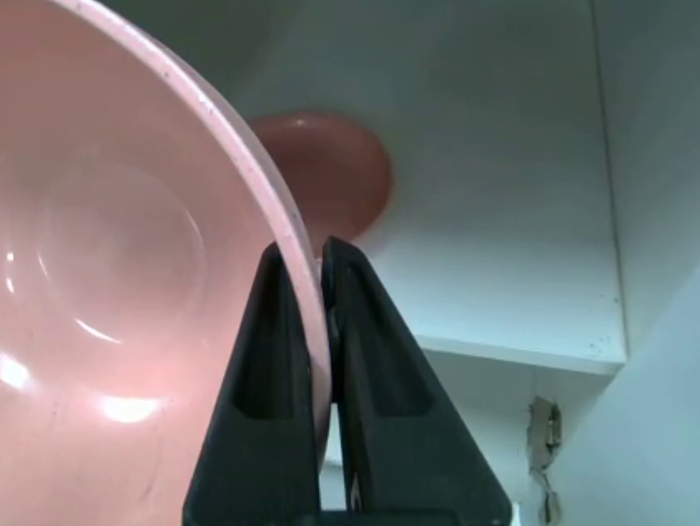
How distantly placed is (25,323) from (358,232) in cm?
24.4

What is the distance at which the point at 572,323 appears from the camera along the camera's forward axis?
328 millimetres

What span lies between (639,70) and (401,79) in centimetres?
17.9

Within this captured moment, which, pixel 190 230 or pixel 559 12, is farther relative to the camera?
pixel 559 12

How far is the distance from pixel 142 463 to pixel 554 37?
0.48 metres

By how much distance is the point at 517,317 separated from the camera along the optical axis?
0.33 m

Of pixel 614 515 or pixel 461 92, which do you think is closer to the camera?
pixel 614 515

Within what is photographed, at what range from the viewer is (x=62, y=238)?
153 millimetres

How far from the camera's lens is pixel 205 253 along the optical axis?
0.474 ft

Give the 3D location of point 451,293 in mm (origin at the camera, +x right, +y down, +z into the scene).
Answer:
(61, 19, 347)

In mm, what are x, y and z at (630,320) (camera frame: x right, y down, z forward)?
(153, 32, 322)

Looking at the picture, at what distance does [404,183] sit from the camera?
402 millimetres

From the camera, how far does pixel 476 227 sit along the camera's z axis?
1.225ft

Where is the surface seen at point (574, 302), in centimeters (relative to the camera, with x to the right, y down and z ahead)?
(12.8, 2.3, 33.5)

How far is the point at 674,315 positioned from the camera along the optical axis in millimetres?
262

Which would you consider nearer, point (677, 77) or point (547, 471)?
point (677, 77)

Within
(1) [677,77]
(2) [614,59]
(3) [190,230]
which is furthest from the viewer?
(2) [614,59]

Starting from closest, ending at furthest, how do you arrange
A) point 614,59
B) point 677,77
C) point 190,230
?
point 190,230 < point 677,77 < point 614,59

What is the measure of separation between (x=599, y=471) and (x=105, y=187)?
0.33 meters

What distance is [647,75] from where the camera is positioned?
352 mm

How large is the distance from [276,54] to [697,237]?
15.54 inches

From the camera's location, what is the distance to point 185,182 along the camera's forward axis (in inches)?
5.39

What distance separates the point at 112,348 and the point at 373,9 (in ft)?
1.58
